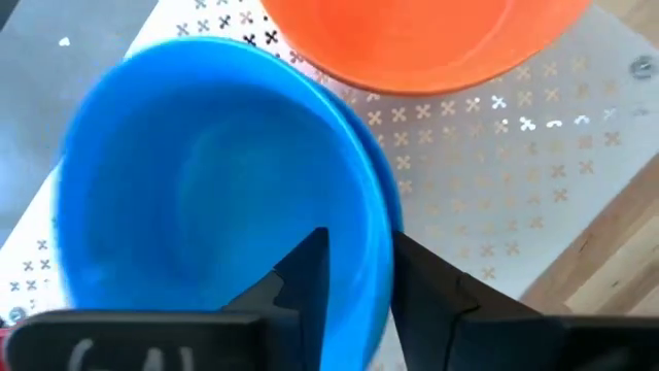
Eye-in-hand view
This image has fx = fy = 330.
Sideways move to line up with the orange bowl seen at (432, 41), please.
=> right by 3.4 centimeters
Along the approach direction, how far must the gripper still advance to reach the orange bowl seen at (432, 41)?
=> 6.3 centimeters
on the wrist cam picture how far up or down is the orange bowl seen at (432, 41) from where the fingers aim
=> up by 6.6 centimeters
